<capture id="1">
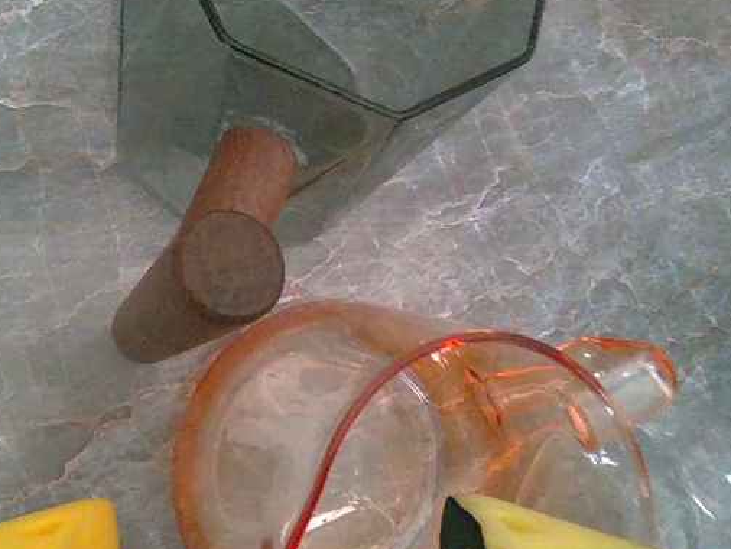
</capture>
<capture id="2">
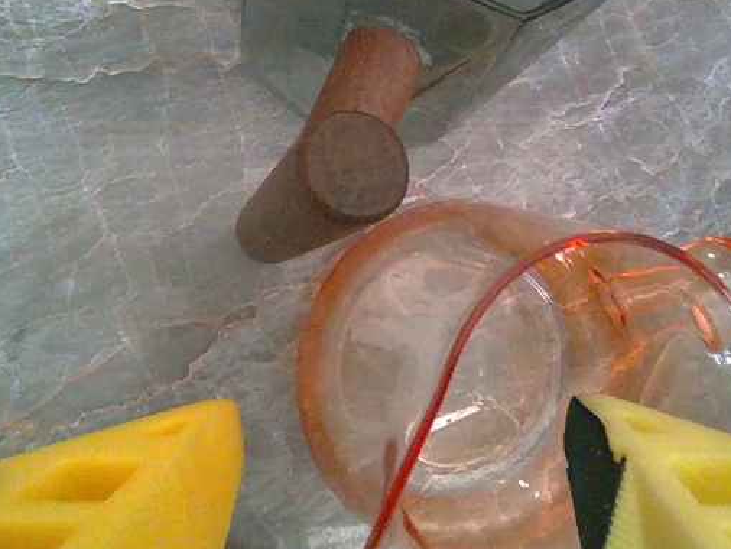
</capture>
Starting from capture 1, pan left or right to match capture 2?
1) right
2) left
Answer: 2
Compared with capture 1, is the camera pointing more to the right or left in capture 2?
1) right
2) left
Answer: 2
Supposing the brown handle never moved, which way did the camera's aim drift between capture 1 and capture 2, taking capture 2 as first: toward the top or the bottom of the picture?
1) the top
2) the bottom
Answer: 1
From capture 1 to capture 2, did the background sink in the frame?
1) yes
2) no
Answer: 2
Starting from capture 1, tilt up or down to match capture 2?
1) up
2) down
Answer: 2
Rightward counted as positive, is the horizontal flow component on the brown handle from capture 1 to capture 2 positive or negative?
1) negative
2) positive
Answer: 2
